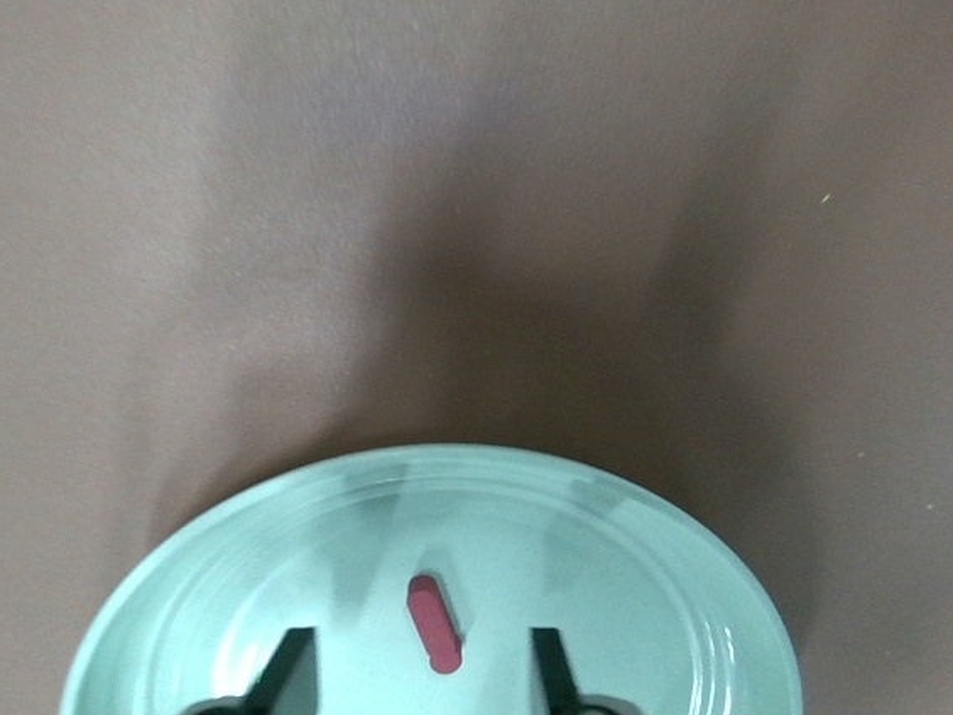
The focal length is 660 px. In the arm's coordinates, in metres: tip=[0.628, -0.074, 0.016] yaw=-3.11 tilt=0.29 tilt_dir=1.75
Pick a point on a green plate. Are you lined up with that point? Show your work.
Green plate: pixel (659, 573)
Spot straight below the gripper: (422, 632)
Error right in the picture ≈ 0.064 m
Error up in the picture ≈ 0.013 m
Picture right, in the arm's axes = (cos(yaw), sin(yaw)) = (cos(-3.11), sin(-3.11)) = (-1.000, -0.032)
Picture up, in the arm's axes = (-sin(yaw), cos(yaw)) = (0.032, -1.000)
Move = error right · picture right + error up · picture up = 0.064 · (-1.000, -0.032) + 0.013 · (0.032, -1.000) = (-0.064, -0.015) m
Goal = tip + move = (0.628, -0.074) + (-0.064, -0.015) = (0.564, -0.089) m
Length of the move = √((-0.064)² + (-0.015)²) = 0.066 m
Lined up (within 0.02 m)? 0.066 ≥ 0.02, so no
